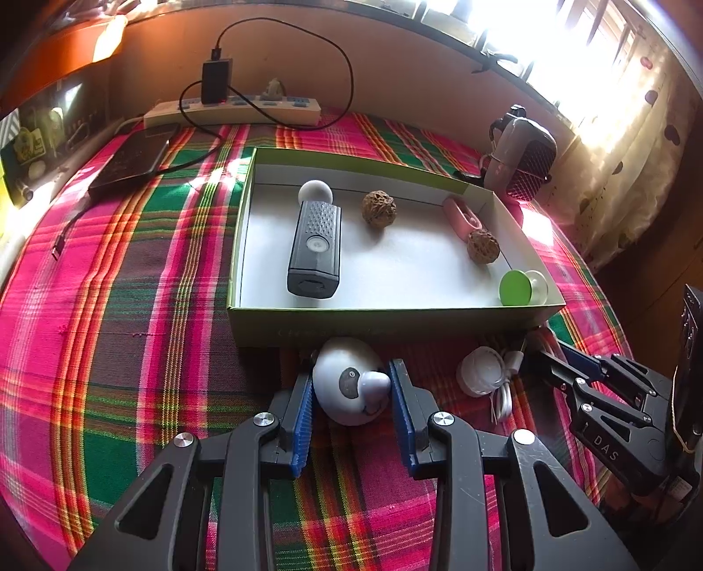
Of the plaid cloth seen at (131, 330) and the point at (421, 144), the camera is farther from the point at (421, 144).
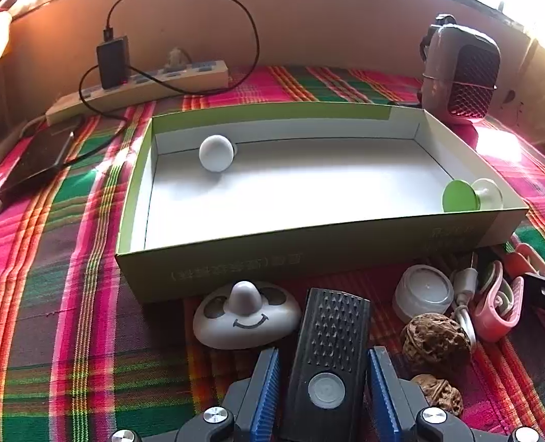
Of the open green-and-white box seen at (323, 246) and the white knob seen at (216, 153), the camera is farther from the white knob.
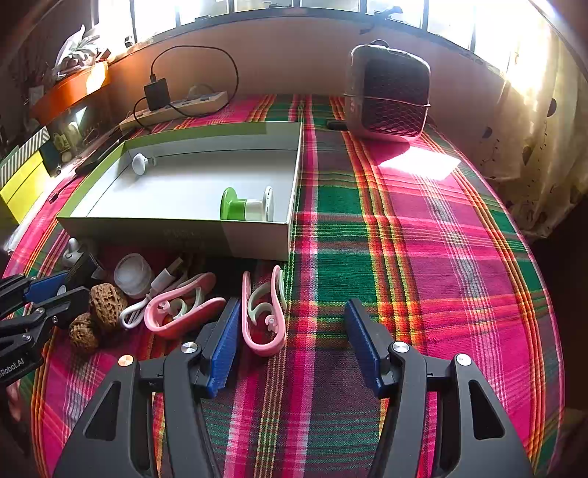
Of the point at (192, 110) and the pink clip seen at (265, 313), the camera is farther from the point at (192, 110).
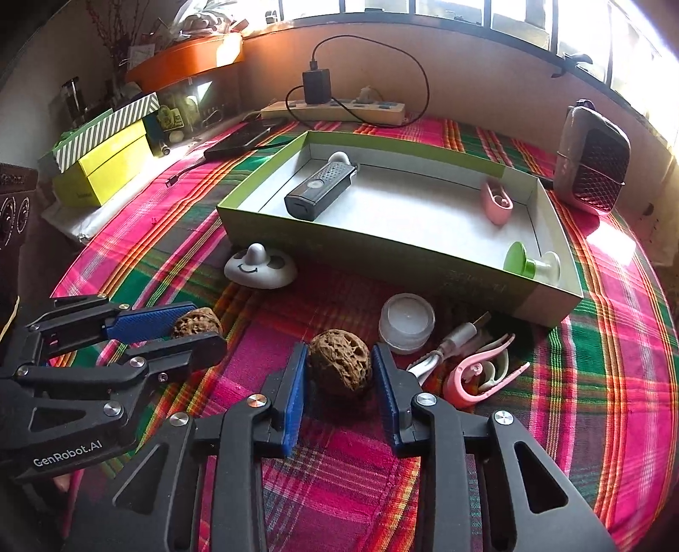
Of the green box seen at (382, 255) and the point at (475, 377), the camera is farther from the green box seen at (382, 255).
